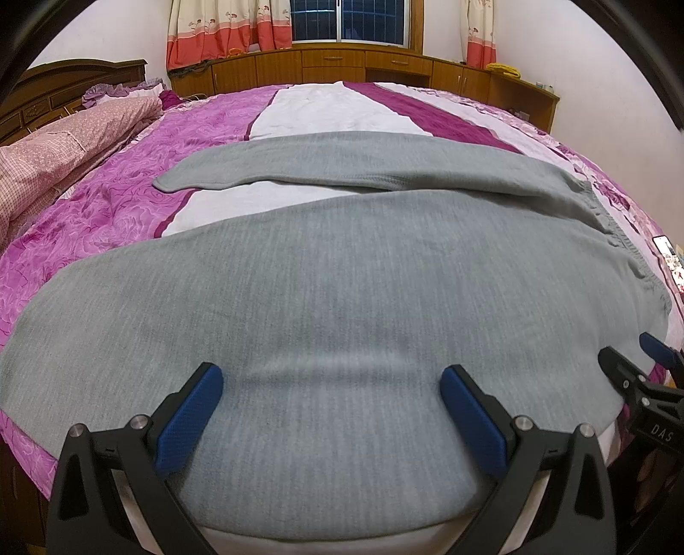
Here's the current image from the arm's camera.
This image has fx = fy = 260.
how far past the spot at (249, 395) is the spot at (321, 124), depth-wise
26.6 centimetres.

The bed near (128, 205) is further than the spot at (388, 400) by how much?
10.7 centimetres.

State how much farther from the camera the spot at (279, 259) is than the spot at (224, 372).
4.0 centimetres.

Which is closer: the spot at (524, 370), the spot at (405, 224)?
The spot at (524, 370).

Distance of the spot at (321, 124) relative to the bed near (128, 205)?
30.8 centimetres.

